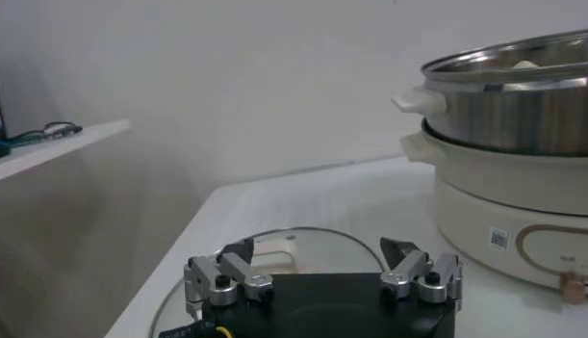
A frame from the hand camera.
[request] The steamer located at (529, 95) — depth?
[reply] roughly 24.9 centimetres
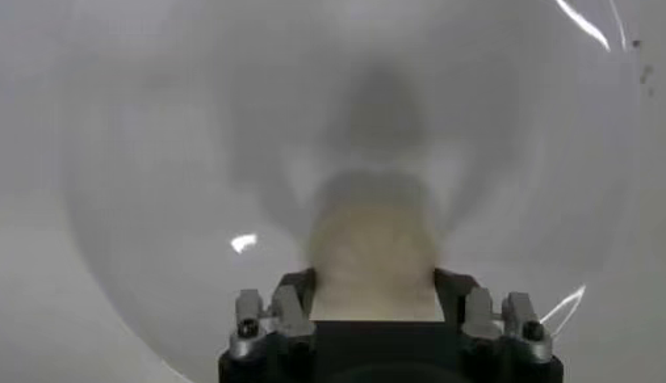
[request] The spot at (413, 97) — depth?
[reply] roughly 24.5 centimetres
